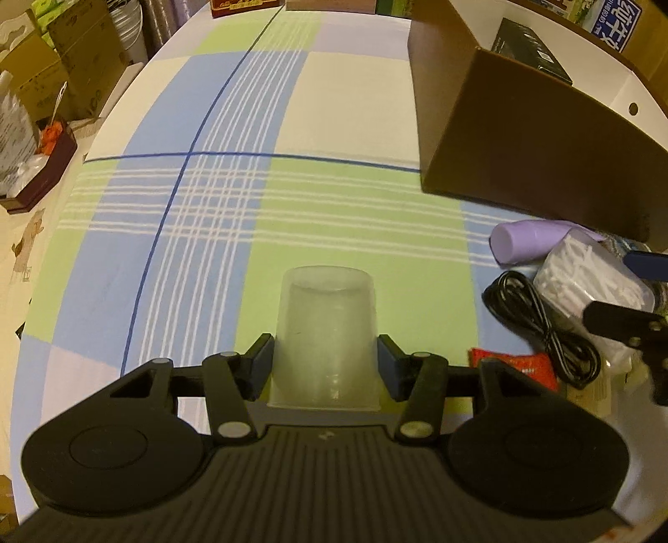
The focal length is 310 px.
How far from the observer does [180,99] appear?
25.9 cm

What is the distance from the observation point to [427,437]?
0.188ft

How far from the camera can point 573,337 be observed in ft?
0.470

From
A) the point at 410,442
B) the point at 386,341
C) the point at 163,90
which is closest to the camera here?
the point at 410,442

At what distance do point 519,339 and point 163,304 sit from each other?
23.5 centimetres

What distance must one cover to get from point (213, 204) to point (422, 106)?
0.185 meters

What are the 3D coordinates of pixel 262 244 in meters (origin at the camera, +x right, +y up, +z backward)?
(-0.041, 0.013, -0.199)

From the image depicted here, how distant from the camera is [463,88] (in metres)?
0.134

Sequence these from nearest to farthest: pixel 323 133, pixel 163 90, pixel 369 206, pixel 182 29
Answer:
1. pixel 369 206
2. pixel 323 133
3. pixel 163 90
4. pixel 182 29

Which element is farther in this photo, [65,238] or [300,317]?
[65,238]

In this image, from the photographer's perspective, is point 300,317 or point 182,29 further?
point 182,29

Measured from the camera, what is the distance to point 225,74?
27.5cm

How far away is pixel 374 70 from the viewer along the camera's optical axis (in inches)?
11.13

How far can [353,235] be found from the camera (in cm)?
20.4

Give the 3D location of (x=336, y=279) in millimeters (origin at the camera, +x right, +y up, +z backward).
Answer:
(5, -7, -153)

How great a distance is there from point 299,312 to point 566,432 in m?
0.120

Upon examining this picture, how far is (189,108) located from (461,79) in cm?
24.1

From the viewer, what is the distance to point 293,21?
332 mm

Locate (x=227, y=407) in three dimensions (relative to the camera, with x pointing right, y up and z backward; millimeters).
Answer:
(-25, -35, -69)

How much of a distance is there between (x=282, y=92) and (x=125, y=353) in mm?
256

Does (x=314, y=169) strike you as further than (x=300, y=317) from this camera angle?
Yes

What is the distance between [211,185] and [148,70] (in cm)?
23.9

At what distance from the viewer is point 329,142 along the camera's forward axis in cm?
23.6
